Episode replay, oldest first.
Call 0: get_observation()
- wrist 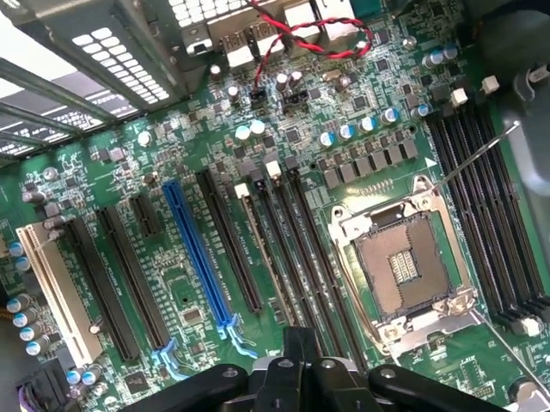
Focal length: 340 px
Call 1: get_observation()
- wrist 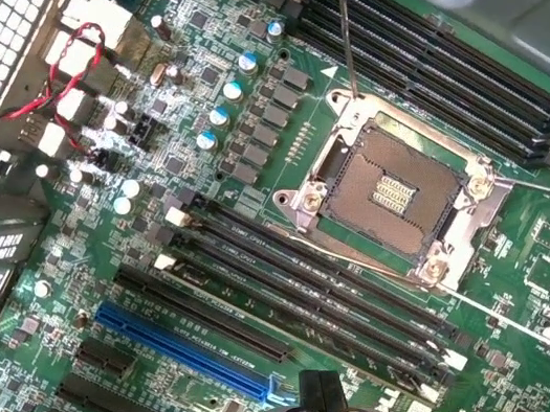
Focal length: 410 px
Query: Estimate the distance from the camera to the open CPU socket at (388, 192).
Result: Approx. 20.8 centimetres.
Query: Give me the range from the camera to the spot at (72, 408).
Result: Approx. 20.5 centimetres.
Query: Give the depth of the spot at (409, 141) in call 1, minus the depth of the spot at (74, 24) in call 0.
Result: 10.8 centimetres.
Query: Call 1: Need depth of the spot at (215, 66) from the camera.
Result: Approx. 20.6 centimetres.
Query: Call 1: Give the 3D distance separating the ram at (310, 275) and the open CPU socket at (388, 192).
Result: Approx. 5.8 centimetres.
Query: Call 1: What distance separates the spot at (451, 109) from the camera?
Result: Approx. 20.4 centimetres.
